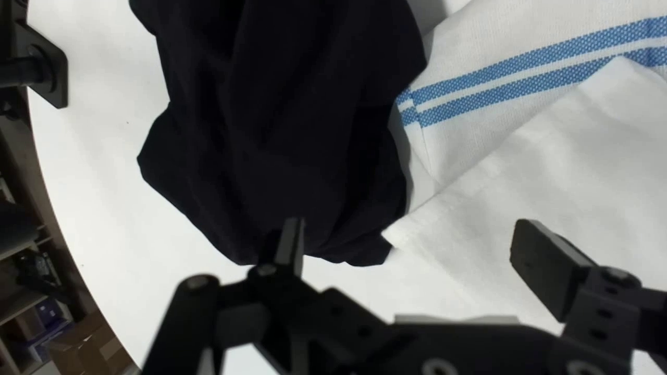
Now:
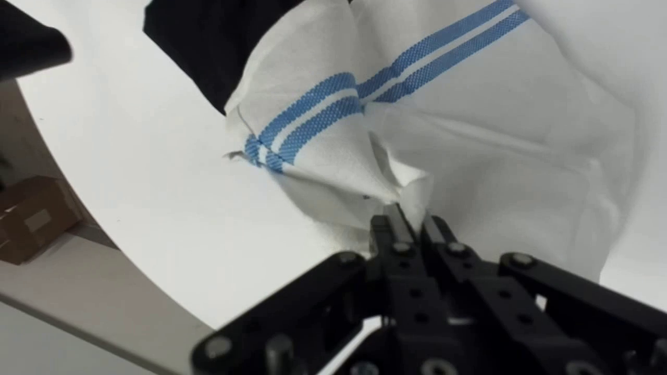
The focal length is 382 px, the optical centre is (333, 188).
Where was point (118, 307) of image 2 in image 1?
out of view
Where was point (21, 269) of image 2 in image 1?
out of view
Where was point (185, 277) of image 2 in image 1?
out of view
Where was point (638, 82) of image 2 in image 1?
out of view
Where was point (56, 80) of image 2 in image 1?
[92, 228]
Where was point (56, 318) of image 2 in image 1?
out of view
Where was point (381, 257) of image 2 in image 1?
on the gripper
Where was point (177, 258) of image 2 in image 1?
out of view
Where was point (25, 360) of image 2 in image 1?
out of view
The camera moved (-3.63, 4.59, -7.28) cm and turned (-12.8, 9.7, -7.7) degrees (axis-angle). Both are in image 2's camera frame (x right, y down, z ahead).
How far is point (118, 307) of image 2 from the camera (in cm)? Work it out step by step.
In image 1: out of view, so can't triangulate
Estimated depth: about 198.9 cm
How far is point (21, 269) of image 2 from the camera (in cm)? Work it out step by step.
In image 1: out of view, so can't triangulate
Estimated depth: about 219.8 cm
